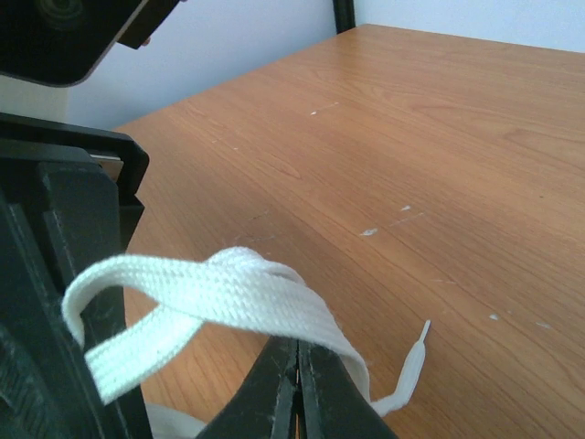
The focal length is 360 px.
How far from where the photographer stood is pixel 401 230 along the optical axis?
0.27m

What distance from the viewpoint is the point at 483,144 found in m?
0.33

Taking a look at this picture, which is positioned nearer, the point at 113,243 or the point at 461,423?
the point at 113,243

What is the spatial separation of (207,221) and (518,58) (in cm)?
42.9

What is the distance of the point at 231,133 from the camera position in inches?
17.47

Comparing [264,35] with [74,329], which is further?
[264,35]

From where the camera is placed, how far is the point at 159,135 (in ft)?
1.57

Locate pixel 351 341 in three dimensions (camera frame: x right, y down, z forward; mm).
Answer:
(34, 72, 211)

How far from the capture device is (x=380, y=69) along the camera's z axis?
503 millimetres

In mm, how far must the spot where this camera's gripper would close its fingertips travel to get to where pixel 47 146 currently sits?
86

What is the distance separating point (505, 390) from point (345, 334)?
3.37 inches

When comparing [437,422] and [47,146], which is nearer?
[47,146]

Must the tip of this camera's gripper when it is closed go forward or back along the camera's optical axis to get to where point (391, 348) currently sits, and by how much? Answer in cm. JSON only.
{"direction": "forward", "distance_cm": 10.7}

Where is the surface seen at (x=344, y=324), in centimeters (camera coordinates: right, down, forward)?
(3.1, 6.5, 22.0)

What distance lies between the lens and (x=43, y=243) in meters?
0.08

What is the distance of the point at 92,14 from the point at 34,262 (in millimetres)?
53

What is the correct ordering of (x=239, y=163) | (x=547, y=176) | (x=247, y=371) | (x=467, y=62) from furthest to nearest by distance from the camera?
1. (x=467, y=62)
2. (x=239, y=163)
3. (x=547, y=176)
4. (x=247, y=371)

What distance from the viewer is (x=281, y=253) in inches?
10.81

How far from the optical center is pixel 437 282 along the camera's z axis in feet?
0.75

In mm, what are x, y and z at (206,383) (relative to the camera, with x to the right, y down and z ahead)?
(-51, 97, 209)

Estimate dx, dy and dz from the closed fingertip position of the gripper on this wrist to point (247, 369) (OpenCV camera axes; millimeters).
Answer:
(-28, 55, 115)

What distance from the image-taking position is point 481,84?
1.355 feet

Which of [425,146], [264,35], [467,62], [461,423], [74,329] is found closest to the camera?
[74,329]

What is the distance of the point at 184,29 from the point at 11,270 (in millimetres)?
600

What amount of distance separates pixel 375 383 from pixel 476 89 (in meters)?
0.36

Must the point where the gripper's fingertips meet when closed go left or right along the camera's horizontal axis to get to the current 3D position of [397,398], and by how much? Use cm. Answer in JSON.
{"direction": "right", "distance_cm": 5.2}

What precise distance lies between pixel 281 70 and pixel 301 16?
0.551 feet
